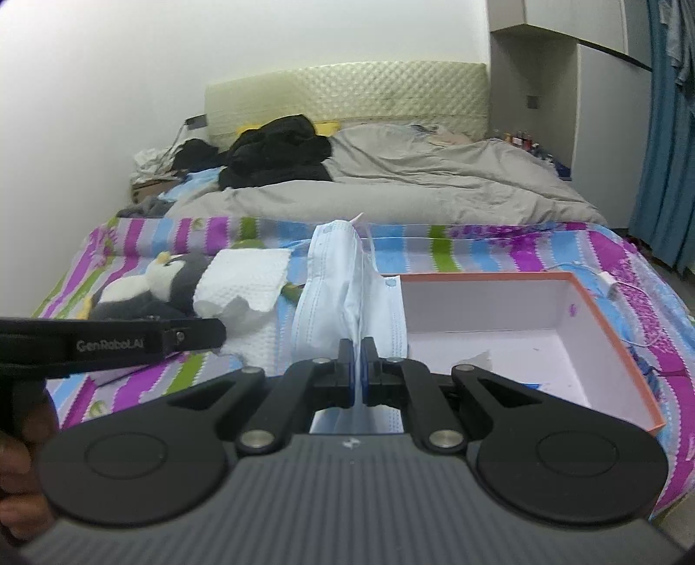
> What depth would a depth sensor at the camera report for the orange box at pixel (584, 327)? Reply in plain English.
Around 15.2 inches.
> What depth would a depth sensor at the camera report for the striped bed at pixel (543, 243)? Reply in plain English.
Around 27.3 inches.
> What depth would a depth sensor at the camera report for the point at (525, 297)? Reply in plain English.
Around 18.3 inches.
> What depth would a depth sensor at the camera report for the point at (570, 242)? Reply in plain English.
Around 26.4 inches.
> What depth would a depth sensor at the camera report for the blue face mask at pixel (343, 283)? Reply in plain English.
Around 6.8 inches.
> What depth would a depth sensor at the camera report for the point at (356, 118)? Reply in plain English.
Around 72.9 inches.
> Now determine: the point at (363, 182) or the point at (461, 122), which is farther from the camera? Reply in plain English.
I think the point at (461, 122).
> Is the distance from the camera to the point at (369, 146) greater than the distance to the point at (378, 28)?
no
